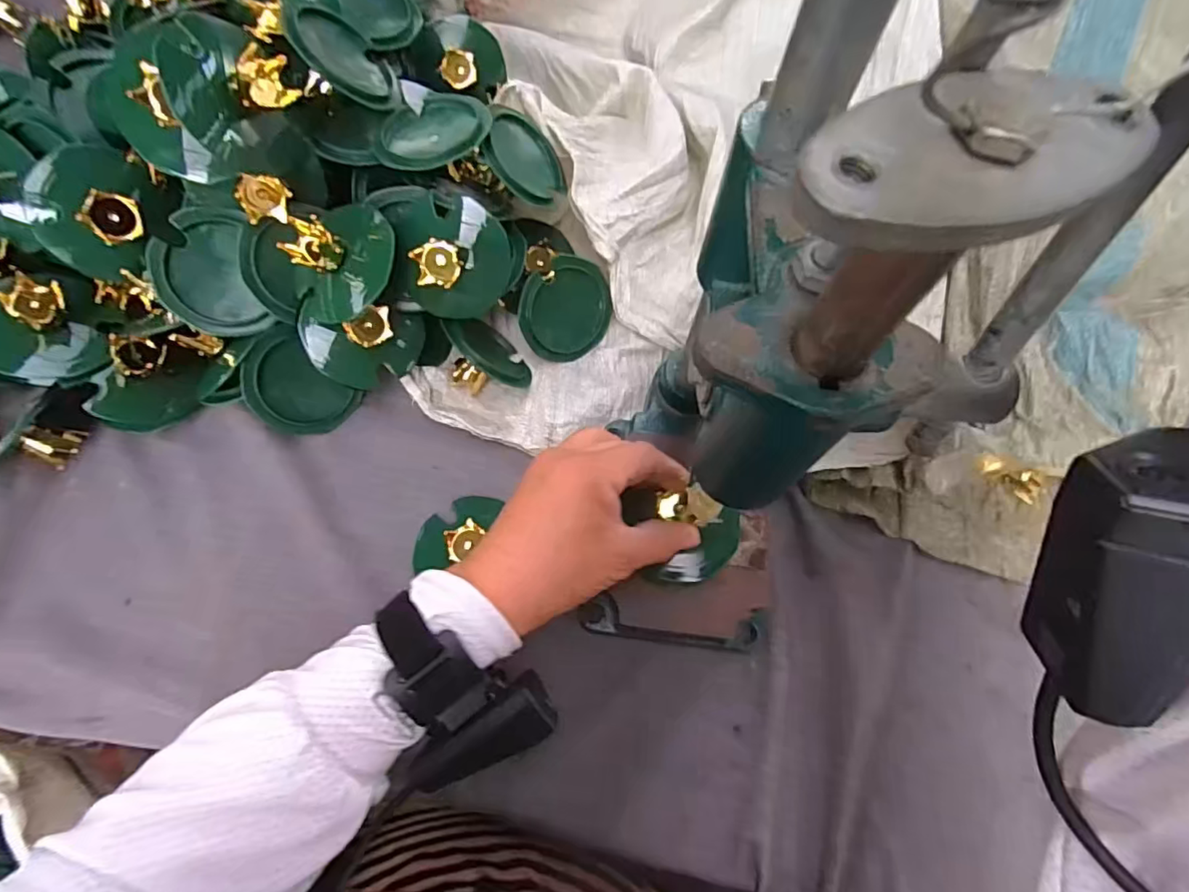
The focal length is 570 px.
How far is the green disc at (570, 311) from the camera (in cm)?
42.4
